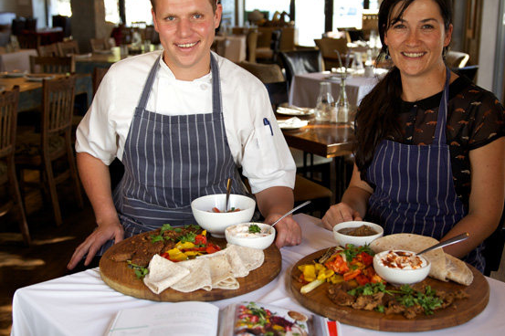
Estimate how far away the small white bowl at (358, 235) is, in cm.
142.2
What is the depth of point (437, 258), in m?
1.30
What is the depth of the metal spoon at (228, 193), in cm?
161.5
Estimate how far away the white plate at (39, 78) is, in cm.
493.0
